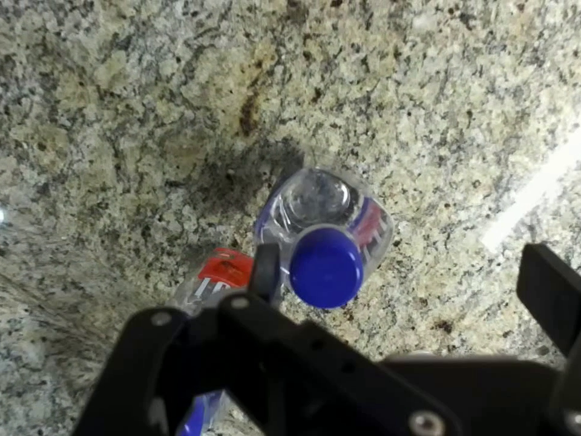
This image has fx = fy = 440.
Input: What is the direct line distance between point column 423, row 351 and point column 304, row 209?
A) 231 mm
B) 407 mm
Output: A
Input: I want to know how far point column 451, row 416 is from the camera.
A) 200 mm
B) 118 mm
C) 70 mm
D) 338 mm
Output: C
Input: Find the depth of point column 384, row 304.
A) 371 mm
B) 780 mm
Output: A
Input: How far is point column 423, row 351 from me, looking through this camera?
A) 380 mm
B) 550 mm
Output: A
